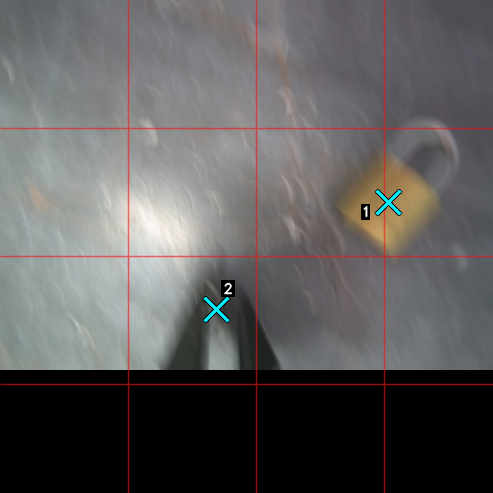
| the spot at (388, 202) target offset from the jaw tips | 5.9 cm right / 4.9 cm up / 0.3 cm forward |
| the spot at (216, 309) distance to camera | 10.2 cm |
